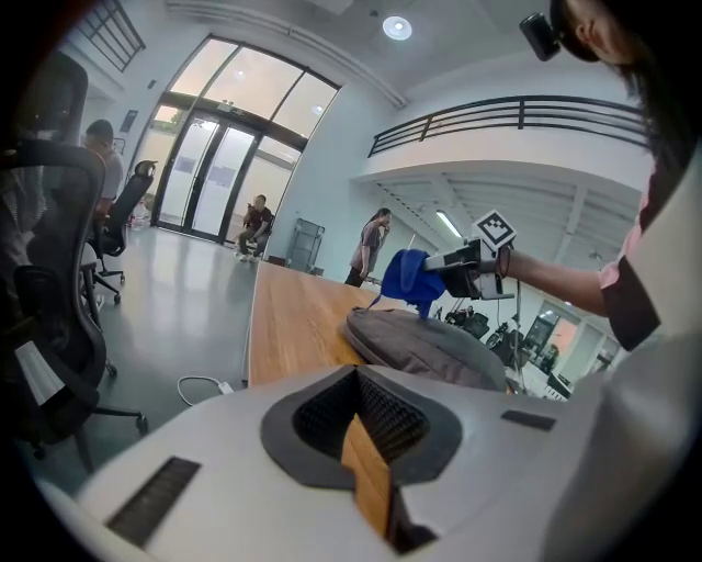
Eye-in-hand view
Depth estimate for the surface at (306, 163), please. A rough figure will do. Around 3.0 m
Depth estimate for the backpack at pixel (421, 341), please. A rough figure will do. Around 0.3 m
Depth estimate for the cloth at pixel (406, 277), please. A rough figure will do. Around 0.3 m
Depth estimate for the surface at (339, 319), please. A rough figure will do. Around 0.5 m
